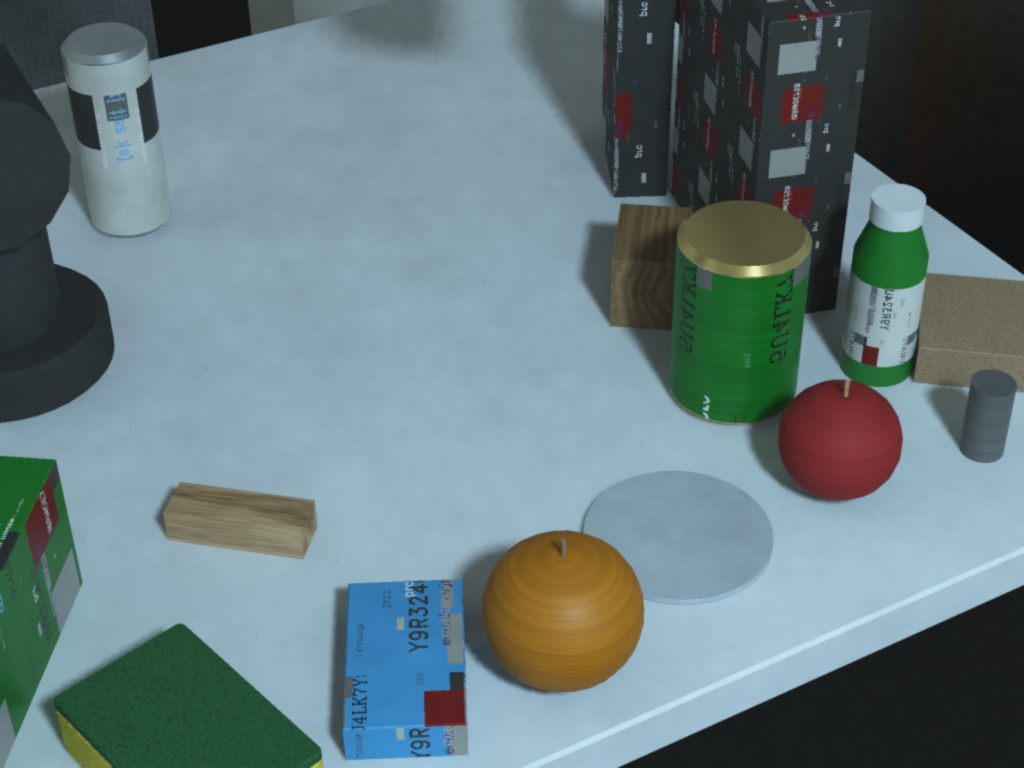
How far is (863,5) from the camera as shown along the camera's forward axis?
1004mm

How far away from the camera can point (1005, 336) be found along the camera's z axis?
1.06m

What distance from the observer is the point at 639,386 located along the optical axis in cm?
106.6

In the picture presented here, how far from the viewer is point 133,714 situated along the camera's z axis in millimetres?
822

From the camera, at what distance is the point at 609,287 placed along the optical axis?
3.761ft

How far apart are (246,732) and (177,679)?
1.90 inches

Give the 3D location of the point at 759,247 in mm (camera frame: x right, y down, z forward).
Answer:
(134, -74, 983)

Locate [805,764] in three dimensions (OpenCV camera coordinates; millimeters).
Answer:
(333, 431, 2053)

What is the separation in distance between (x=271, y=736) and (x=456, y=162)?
55.8 centimetres

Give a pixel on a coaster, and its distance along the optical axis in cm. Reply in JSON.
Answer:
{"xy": [684, 535], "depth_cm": 95.9}

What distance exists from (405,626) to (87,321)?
309mm

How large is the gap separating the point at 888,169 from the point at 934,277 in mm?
1148

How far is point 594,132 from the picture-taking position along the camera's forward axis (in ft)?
4.26

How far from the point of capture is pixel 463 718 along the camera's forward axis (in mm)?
836

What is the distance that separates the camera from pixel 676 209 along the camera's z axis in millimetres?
1126

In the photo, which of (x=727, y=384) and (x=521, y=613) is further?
(x=727, y=384)

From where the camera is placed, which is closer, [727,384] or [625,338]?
[727,384]

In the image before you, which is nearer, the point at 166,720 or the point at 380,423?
the point at 166,720
